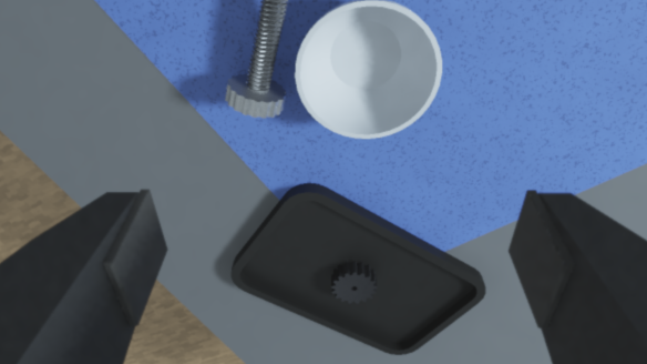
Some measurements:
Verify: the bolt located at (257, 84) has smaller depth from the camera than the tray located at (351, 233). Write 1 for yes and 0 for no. 1
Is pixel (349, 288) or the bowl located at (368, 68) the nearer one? The bowl located at (368, 68).
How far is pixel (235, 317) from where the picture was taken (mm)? Roughly 482 millimetres.
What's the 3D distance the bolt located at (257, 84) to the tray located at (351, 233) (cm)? Roughly 16.1 centimetres.
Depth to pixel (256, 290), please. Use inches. Roughly 17.2 inches.
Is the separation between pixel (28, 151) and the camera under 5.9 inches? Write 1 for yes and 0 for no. 0
